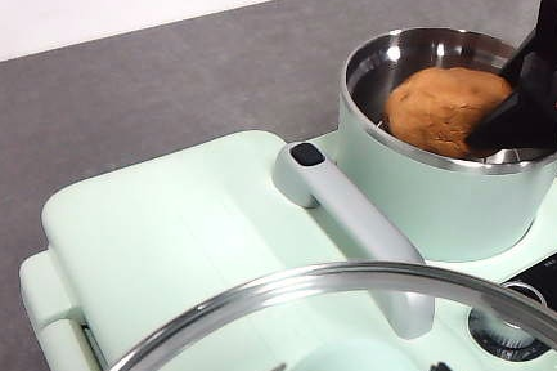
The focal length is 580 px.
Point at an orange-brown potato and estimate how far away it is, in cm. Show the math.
Location: (434, 110)
Edge pixels: (390, 95), (482, 117)
Apparent span = sqrt((482 - 390)^2 + (117 - 95)^2) = 95 px
Actual span ≈ 6.3 cm
Depth = focal length * actual span / apparent span = 580 * 6.3 / 95 = 38.5 cm
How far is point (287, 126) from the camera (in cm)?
56.4
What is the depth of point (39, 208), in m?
0.465
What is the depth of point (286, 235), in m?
0.354
